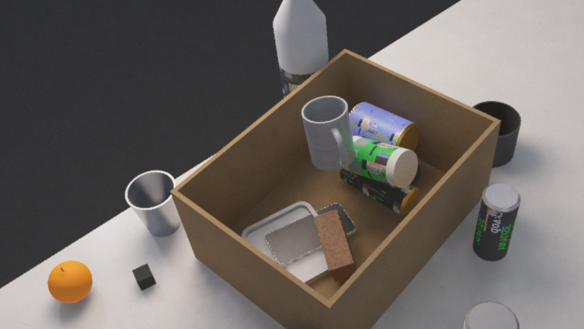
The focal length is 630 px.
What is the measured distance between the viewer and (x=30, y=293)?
3.377 ft

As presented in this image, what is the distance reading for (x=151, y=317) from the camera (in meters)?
0.98

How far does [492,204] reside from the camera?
2.909 ft

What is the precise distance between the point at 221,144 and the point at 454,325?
1704 millimetres

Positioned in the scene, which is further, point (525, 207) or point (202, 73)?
point (202, 73)

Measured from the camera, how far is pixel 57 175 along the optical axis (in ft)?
8.17

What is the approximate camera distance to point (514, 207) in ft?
2.90

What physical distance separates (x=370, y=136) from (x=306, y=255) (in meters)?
0.22

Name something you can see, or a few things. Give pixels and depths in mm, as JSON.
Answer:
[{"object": "mug", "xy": [328, 132], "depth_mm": 931}, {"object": "can", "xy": [383, 126], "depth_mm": 1042}, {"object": "cube", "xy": [143, 277], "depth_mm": 997}]

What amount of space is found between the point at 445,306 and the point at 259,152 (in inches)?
14.73

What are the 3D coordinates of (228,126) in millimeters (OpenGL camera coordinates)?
(-255, 153, -2575)

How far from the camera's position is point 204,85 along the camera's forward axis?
2.76m

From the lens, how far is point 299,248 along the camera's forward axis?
1.02m

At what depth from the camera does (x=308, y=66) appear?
1.07m

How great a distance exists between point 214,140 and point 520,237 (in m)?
1.68

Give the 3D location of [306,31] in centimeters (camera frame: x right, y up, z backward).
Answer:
(2.3, 21.4, -102.4)

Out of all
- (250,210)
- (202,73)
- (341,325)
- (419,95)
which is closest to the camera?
(341,325)

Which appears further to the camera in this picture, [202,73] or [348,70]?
[202,73]
